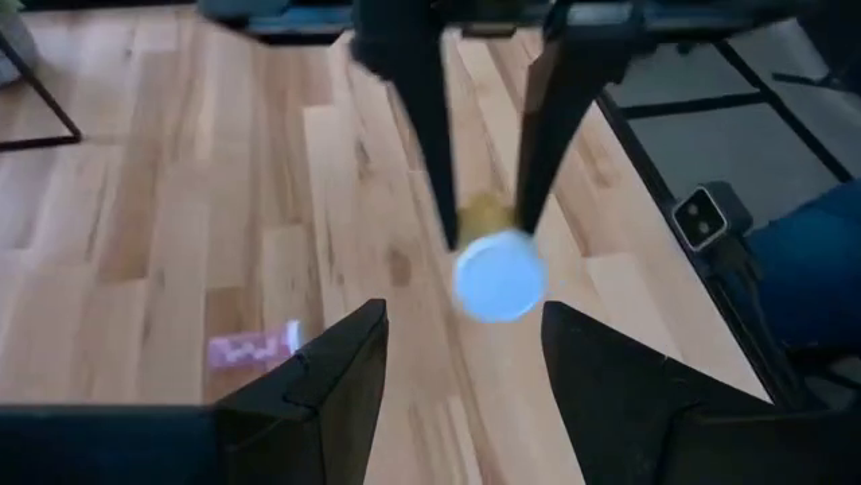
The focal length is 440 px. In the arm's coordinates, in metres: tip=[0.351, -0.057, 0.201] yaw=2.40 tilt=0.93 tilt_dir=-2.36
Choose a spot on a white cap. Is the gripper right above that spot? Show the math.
White cap: pixel (501, 268)
Spot straight below the gripper: (431, 452)
Gap right in the picture: about 0.010 m
Gap up in the picture: about 0.020 m
Picture right, in the arm's axes = (cos(yaw), sin(yaw)) = (cos(2.40), sin(2.40)) = (-0.737, 0.675)
Picture up, in the arm's axes = (-sin(yaw), cos(yaw)) = (-0.675, -0.737)
Move = gap right * picture right + gap up * picture up = 0.010 * (-0.737, 0.675) + 0.020 * (-0.675, -0.737) = (-0.021, -0.008) m
Goal = tip + move = (0.351, -0.057) + (-0.021, -0.008) = (0.330, -0.065) m
Distance to move = sqrt((-0.021)^2 + (-0.008)^2) = 0.022 m
Lined up (within 0.02 m)? 0.022 >= 0.02, so no
